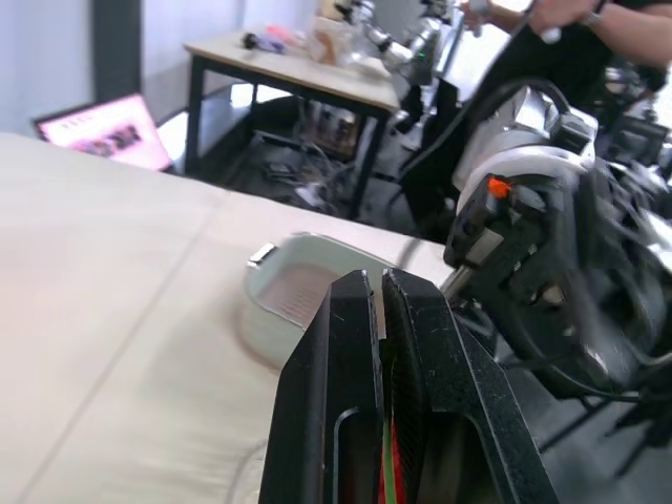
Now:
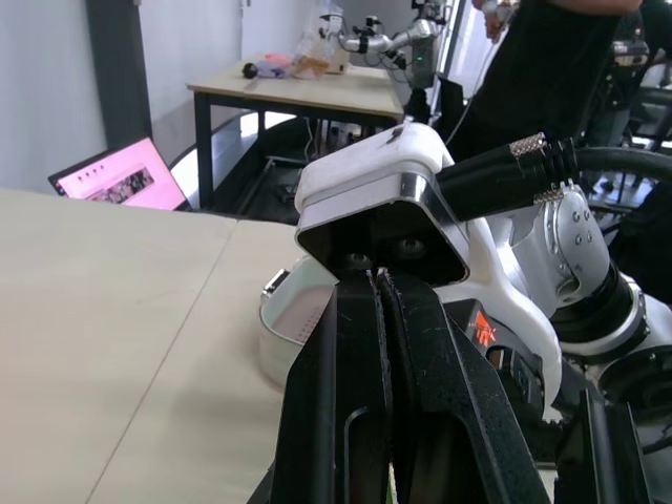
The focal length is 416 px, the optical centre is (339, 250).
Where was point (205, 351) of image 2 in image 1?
[185, 314]
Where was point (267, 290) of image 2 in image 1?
[255, 262]
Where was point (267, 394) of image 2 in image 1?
[244, 362]
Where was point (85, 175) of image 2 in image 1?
[71, 124]
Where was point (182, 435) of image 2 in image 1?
[157, 393]
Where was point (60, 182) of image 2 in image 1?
[44, 127]
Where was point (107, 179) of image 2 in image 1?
[93, 130]
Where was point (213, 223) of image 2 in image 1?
[202, 190]
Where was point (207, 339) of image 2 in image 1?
[188, 304]
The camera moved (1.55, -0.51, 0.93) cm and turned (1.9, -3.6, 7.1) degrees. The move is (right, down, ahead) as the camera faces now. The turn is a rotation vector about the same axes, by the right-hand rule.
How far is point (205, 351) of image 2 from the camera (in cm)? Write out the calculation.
In image 1: (185, 314)
Lens distortion: small
Corrected for the turn = (185, 314) rotated by (-1.9, 3.6, -7.1) degrees = (223, 343)
Disparity in x = 223 − 205 = 18 px
Pixels from centre = 223 − 339 = -116 px
Depth = (focal length × move right − pixels from centre × move ahead) / disparity = (416 × 1.55 − (-116) × 0.93) / 18 = (644.8 − (-107.88)) / 18 = 752.68 / 18 = 41.8 cm
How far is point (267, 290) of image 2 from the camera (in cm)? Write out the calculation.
In image 1: (255, 262)
Lens distortion: small
Corrected for the turn = (255, 262) rotated by (-1.9, 3.6, -7.1) degrees = (285, 284)
Disparity in x = 285 − 267 = 18 px
Pixels from centre = 285 − 339 = -54 px
Depth = (focal length × move right − pixels from centre × move ahead) / disparity = (416 × 1.55 − (-54) × 0.93) / 18 = (644.8 − (-50.22)) / 18 = 695.02 / 18 = 38.6 cm
